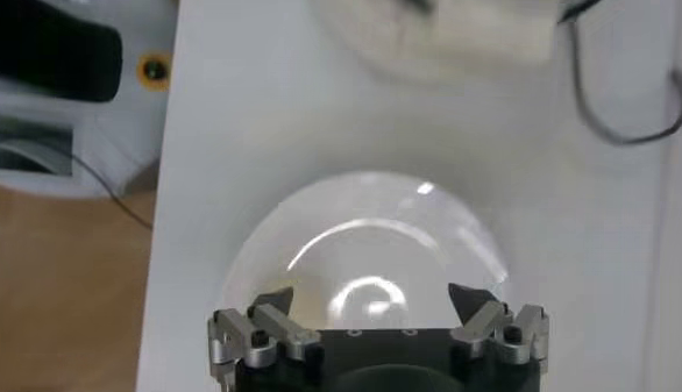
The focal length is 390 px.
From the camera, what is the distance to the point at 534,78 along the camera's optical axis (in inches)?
18.16

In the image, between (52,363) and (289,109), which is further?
(52,363)

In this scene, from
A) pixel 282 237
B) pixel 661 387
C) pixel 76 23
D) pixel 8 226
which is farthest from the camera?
pixel 8 226

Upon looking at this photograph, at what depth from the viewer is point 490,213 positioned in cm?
44.9

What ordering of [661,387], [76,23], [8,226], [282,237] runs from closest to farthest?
1. [282,237]
2. [661,387]
3. [76,23]
4. [8,226]

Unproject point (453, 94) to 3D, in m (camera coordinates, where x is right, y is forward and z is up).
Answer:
(0.131, 0.447, 0.118)

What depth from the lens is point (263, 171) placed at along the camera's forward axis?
41.5cm

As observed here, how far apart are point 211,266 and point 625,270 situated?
1.643ft

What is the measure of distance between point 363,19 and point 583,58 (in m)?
0.28

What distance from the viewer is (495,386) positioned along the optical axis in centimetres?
13.6

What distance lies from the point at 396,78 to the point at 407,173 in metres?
0.11

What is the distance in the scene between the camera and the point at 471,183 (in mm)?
447

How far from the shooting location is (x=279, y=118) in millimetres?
419

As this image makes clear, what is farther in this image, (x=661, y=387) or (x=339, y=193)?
(x=661, y=387)

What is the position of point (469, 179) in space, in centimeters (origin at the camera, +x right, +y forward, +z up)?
(15.1, 44.7, 1.9)

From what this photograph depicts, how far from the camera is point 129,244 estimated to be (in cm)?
115.7

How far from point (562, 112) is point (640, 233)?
187 mm

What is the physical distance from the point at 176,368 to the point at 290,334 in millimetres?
306

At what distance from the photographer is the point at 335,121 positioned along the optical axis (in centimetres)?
42.7

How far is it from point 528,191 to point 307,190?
0.27 metres

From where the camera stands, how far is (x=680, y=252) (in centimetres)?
47.8

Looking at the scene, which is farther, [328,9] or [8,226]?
[8,226]

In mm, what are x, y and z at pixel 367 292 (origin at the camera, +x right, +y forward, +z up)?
(29, 418, -105)
